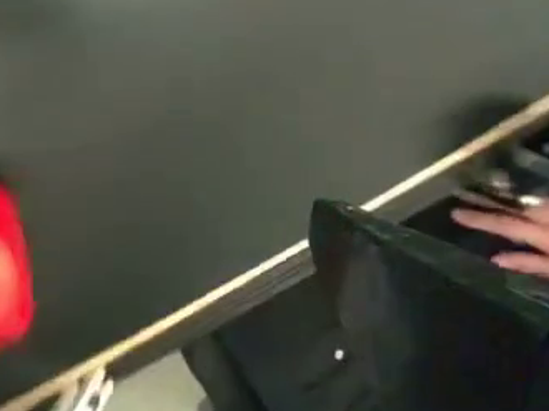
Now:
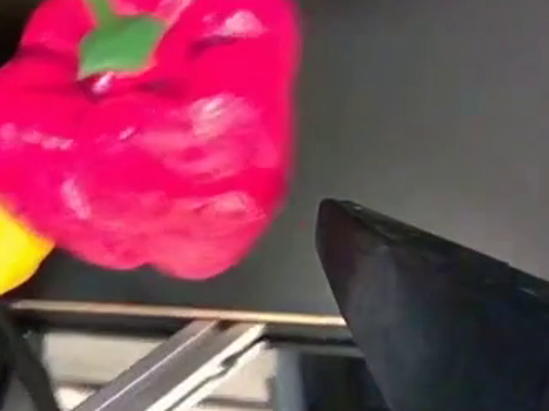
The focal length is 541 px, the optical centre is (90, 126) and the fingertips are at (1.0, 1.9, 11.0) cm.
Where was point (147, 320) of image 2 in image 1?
[33, 409]
